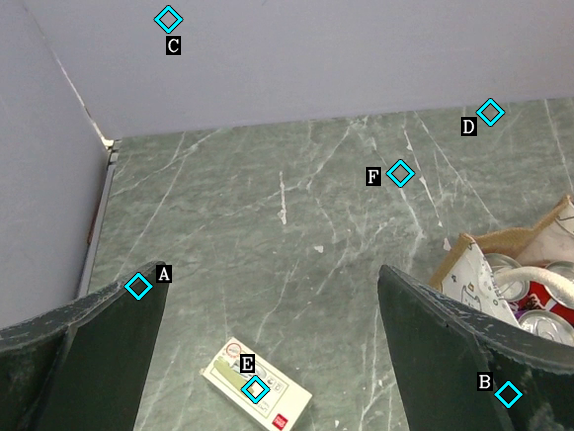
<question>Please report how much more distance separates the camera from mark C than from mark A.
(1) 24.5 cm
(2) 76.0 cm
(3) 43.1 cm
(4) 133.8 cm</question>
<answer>(3)</answer>
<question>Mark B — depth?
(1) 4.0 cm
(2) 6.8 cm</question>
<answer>(2)</answer>
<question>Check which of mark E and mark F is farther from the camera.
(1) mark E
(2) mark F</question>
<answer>(2)</answer>
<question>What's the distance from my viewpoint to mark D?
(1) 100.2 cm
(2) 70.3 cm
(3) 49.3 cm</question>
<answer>(2)</answer>
